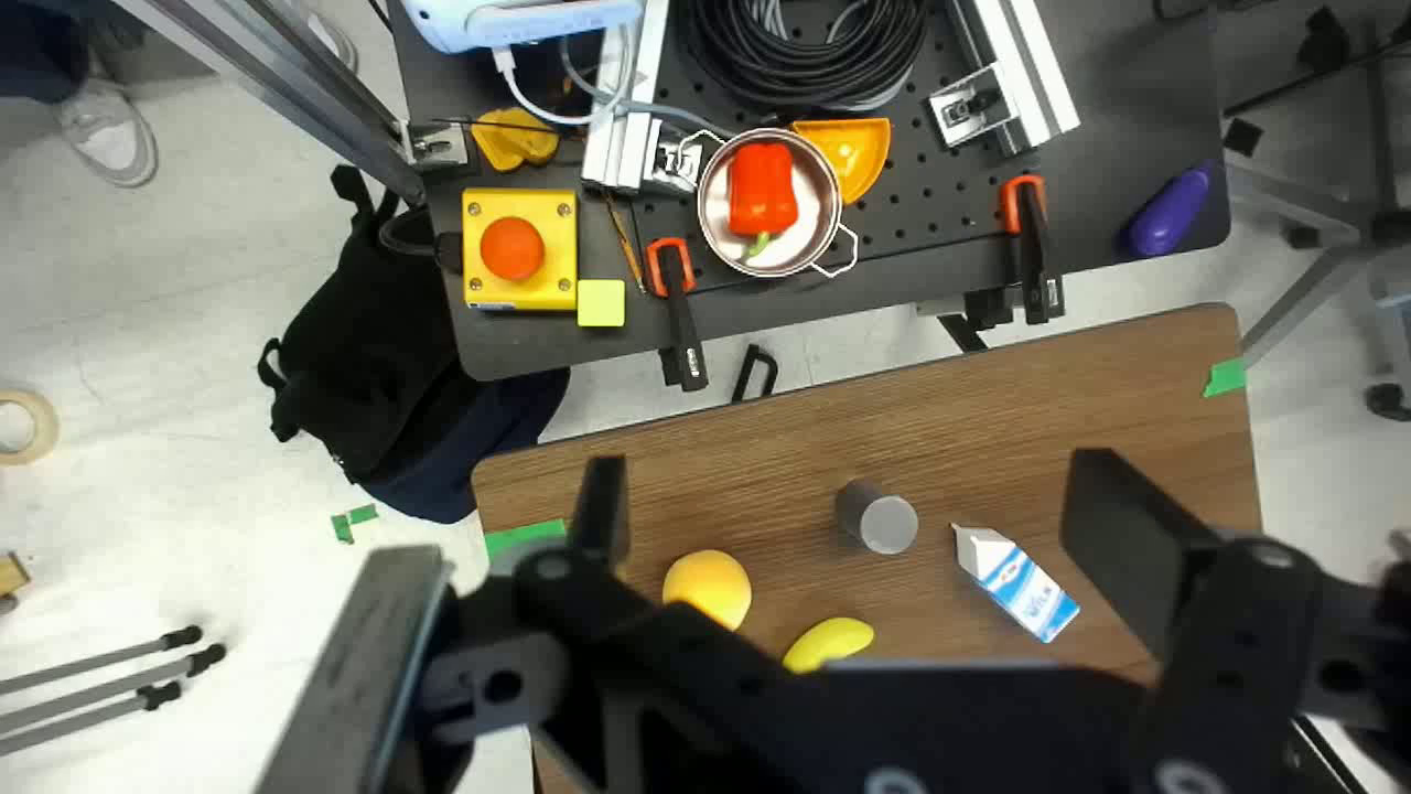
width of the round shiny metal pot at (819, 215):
10 cm
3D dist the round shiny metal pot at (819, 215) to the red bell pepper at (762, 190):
5 cm
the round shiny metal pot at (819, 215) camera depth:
58 cm
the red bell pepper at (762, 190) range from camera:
55 cm
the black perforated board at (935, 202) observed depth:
61 cm
